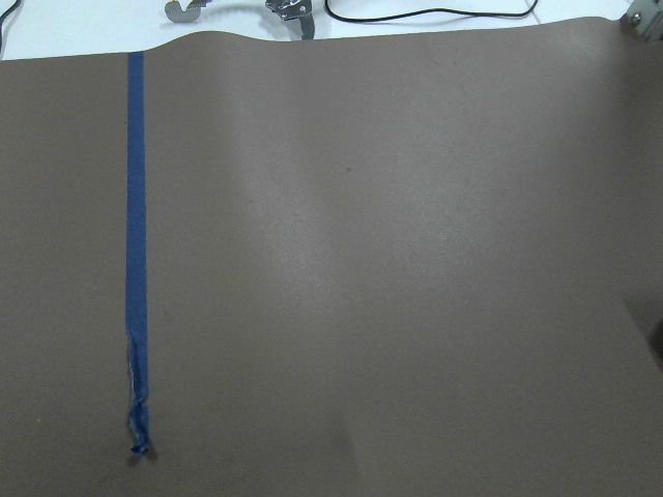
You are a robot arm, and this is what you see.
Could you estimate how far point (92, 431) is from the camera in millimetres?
It's roughly 207 millimeters from the lens.
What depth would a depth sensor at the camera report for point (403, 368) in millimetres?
Roughly 231 millimeters.
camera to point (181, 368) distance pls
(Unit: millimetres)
The camera is 223 millimeters from point (181, 368).
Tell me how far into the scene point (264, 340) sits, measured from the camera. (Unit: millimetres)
Maybe 232 millimeters.
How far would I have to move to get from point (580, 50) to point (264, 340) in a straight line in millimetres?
About 317 millimeters, straight-line.
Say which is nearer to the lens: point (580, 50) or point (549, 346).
Should be point (549, 346).
